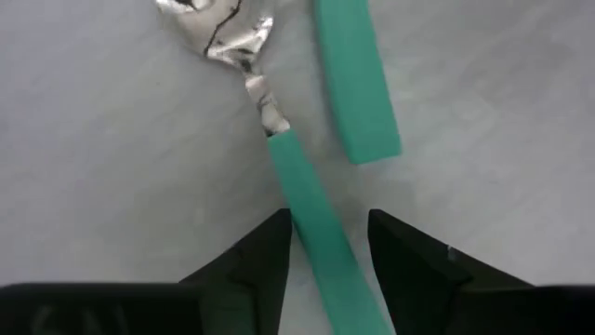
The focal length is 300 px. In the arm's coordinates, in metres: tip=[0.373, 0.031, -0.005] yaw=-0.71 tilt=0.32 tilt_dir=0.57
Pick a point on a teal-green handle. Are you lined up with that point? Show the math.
Teal-green handle: pixel (351, 308)
Spot straight below the gripper: (327, 219)
Offset right in the picture ≈ 0.007 m
Offset up in the picture ≈ -0.030 m
Picture right, in the arm's axes = (cos(yaw), sin(yaw)) = (cos(-0.71), sin(-0.71)) = (0.758, -0.652)
Picture up, in the arm's axes = (-sin(yaw), cos(yaw)) = (0.652, 0.758)
Move = offset right × picture right + offset up × picture up = 0.007 × (0.758, -0.652) + (-0.030) × (0.652, 0.758) = (-0.014, -0.027) m
New position = tip + move = (0.373, 0.031) + (-0.014, -0.027) = (0.359, 0.004) m
Distance to move = √((-0.014)² + (-0.027)²) = 0.030 m
Lined up (within 0.02 m)? 0.030 ≥ 0.02, so no
